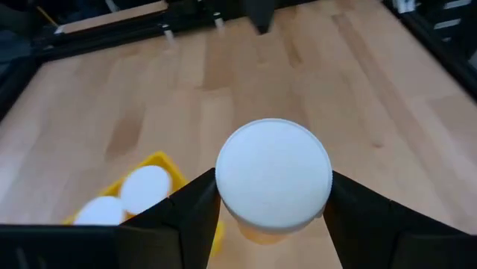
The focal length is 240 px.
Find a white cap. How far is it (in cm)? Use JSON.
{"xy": [273, 172], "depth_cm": 8.8}
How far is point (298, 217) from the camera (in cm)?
8.0
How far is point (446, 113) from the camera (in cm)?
27.1
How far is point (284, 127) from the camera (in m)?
0.096
